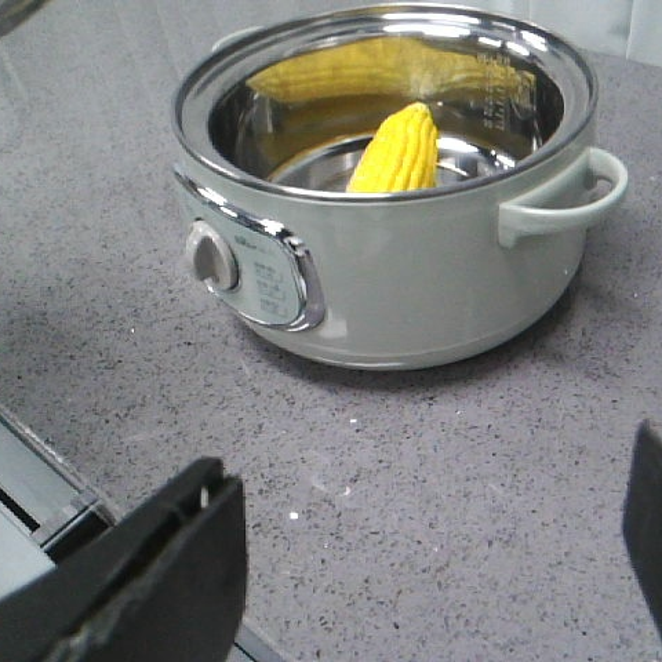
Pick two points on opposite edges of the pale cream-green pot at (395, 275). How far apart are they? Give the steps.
Physical span ~ 22.0 cm
Opposite edges: (192, 218), (611, 154)
Span in the image = sqrt((611 - 192)**2 + (218 - 154)**2) = 424 px
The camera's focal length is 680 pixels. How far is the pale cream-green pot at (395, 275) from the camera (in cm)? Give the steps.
Depth = focal length * physical span / span in the image = 680 * 22.0 / 424 = 35.3 cm
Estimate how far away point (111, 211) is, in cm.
54.6
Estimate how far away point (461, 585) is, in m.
0.31
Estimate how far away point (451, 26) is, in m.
0.46
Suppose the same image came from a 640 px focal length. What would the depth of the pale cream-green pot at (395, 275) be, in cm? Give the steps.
Depth = focal length * physical span / span in the image = 640 * 22.0 / 424 = 33.2 cm
